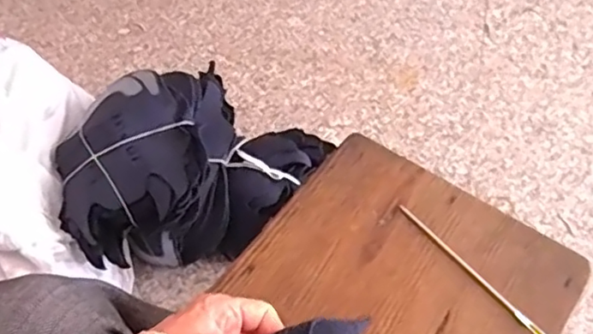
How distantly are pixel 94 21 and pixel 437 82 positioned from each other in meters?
0.717

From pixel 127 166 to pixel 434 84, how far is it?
0.615 meters

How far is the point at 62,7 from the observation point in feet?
4.159

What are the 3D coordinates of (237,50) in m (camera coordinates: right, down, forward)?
(-0.117, -0.234, 1.198)

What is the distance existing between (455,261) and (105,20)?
1017mm

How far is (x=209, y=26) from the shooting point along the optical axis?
1.240 m

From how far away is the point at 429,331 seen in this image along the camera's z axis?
0.440 m

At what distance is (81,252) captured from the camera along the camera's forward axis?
82.1cm

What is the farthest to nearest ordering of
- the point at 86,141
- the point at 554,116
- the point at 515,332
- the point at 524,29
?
the point at 524,29, the point at 554,116, the point at 86,141, the point at 515,332

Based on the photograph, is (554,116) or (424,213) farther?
(554,116)

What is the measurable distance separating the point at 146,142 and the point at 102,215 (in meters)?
0.111

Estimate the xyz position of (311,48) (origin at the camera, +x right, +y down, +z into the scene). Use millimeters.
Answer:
(30, -237, 1196)

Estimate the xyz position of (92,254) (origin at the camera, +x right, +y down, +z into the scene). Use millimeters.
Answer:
(-268, 115, 788)

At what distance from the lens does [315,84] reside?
114.9 centimetres

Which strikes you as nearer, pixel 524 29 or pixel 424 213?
pixel 424 213

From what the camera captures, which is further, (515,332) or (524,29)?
(524,29)

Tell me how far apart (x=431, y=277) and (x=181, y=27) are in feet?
3.052

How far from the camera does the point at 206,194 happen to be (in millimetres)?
860

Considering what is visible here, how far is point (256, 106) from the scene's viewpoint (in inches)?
43.82

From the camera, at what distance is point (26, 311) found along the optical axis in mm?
399

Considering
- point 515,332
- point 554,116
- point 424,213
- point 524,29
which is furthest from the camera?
point 524,29

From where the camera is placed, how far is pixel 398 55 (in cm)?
118.6

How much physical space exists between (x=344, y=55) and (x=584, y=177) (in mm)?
490
